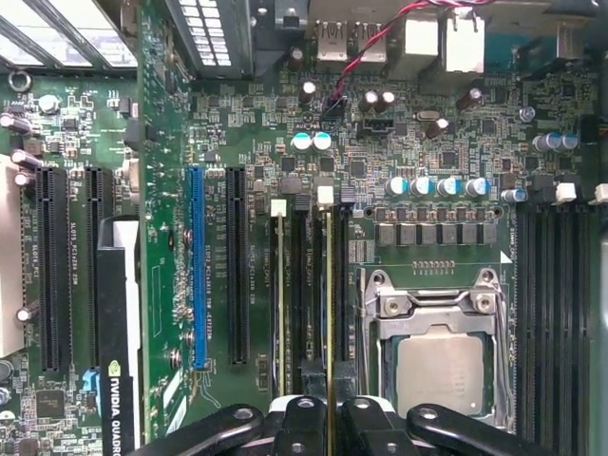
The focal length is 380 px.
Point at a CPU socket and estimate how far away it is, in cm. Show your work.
Location: (439, 356)
Edge pixels: (360, 350), (507, 348)
Span in pixels = sqrt((507 - 360)^2 + (350 - 348)^2) = 147 px
True span ≈ 7.5 cm
Depth = focal length * true span / span in pixels = 380 * 7.5 / 147 = 19.4 cm
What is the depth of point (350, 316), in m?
0.182
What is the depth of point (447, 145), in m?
0.185
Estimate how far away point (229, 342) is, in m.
0.173
